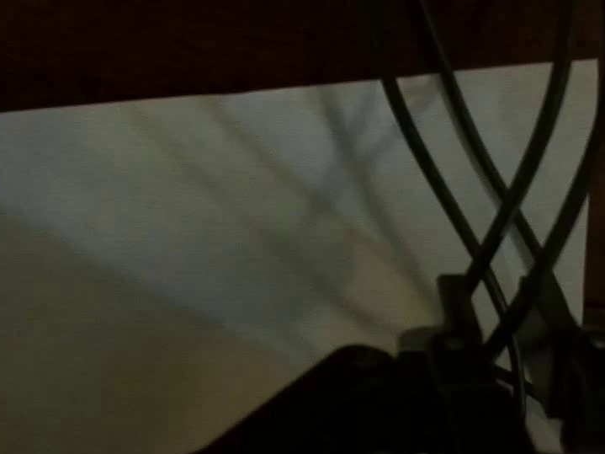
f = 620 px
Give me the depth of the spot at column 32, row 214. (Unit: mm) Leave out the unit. 238
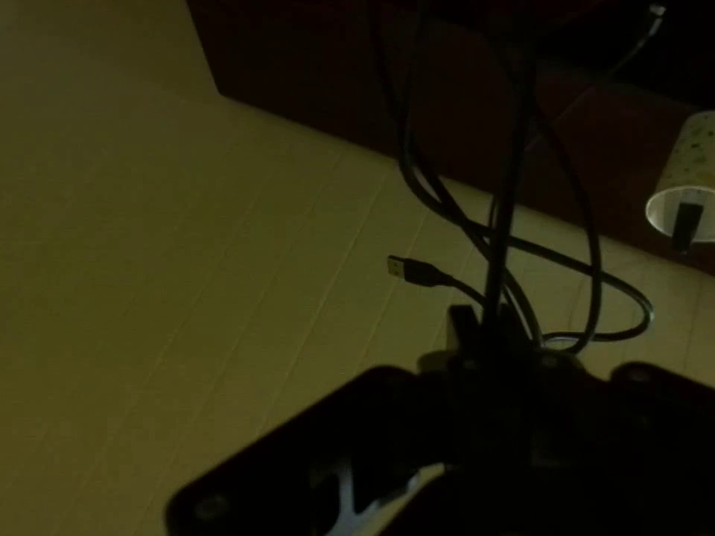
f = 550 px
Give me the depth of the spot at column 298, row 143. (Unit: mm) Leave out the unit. 865
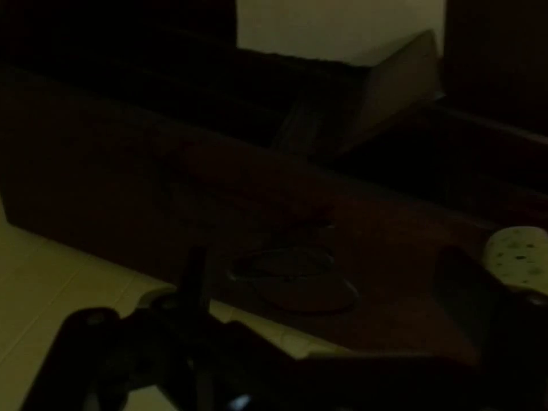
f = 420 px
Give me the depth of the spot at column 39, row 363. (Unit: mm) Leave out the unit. 504
